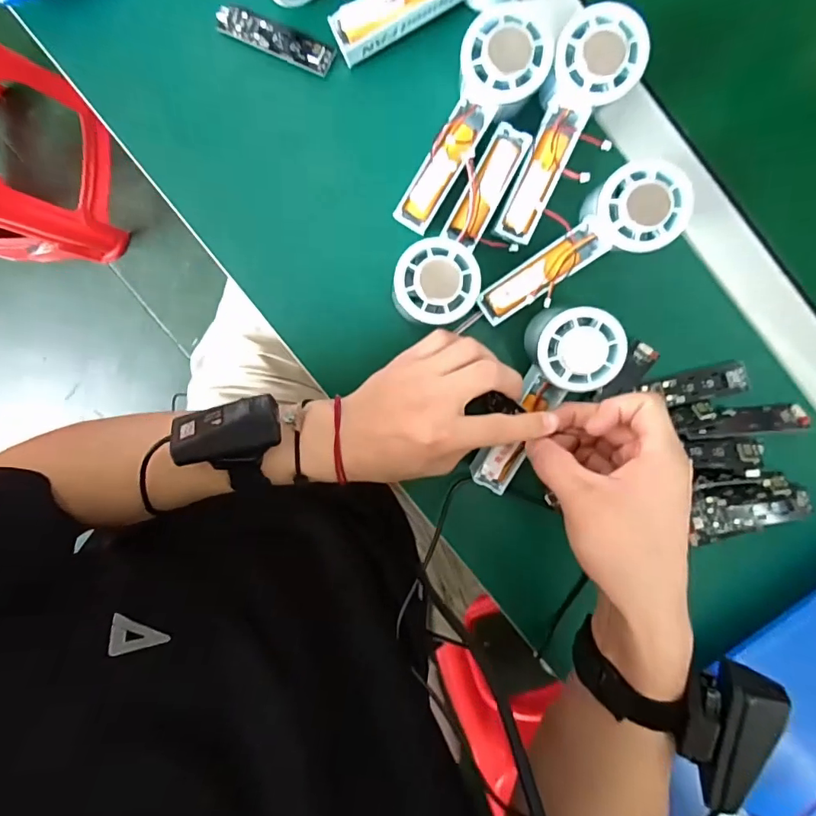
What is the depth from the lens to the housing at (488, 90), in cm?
34.4
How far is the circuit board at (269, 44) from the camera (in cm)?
36.9
